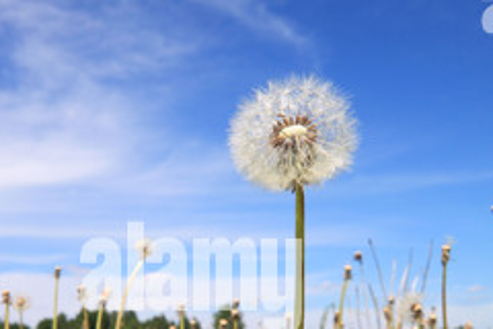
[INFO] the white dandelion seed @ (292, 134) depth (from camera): 35.4 cm.
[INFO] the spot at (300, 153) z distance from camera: 35.3 cm.
